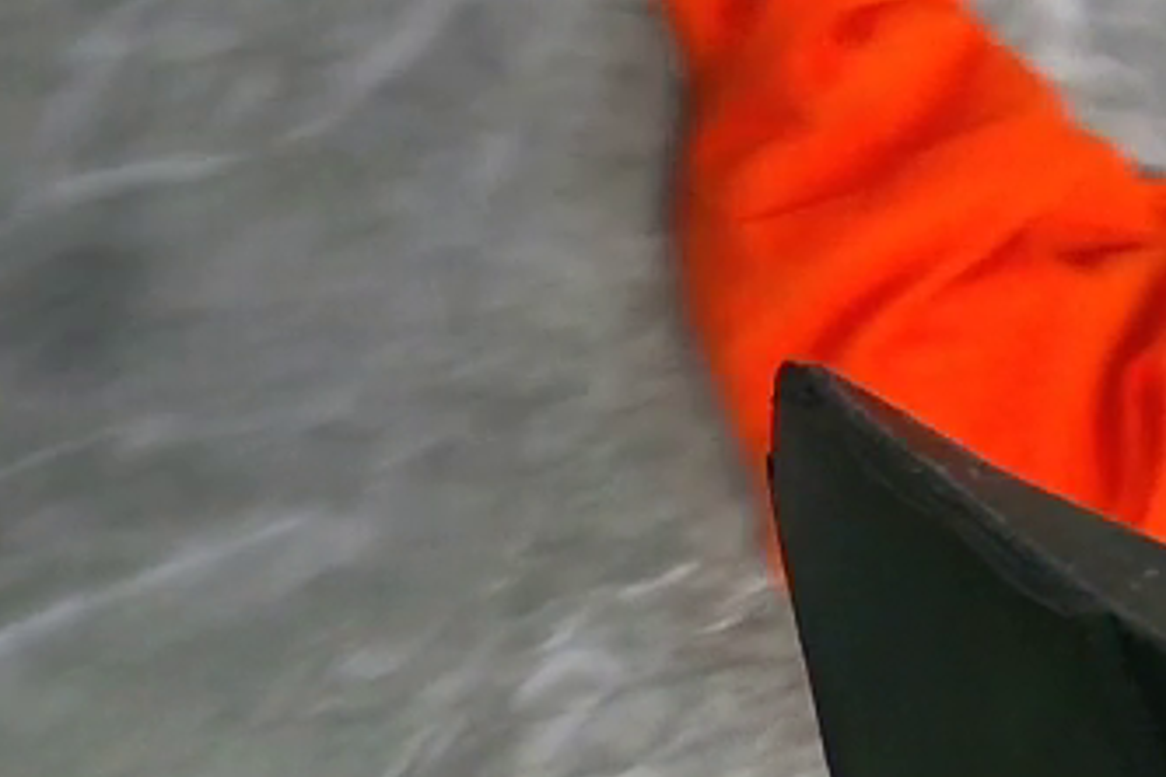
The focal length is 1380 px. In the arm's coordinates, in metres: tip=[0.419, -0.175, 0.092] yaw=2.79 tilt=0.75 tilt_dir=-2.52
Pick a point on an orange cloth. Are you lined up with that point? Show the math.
Orange cloth: pixel (901, 215)
Going straight down, the gripper lands at: (165, 213)
Offset right in the picture ~ 0.120 m
Offset up in the picture ~ -0.006 m
Picture right, in the arm's axes = (cos(yaw), sin(yaw)) = (cos(2.79), sin(2.79)) = (-0.939, 0.344)
Picture up, in the arm's axes = (-sin(yaw), cos(yaw)) = (-0.344, -0.939)
Move = offset right * picture right + offset up * picture up = 0.120 * (-0.939, 0.344) + (-0.006) * (-0.344, -0.939) = (-0.111, 0.047) m
New position = tip + move = (0.419, -0.175) + (-0.111, 0.047) = (0.308, -0.128) m
Length of the move = sqrt((-0.111)**2 + 0.047**2) = 0.121 m
Lined up (within 0.02 m)? 0.121 >= 0.02, so no
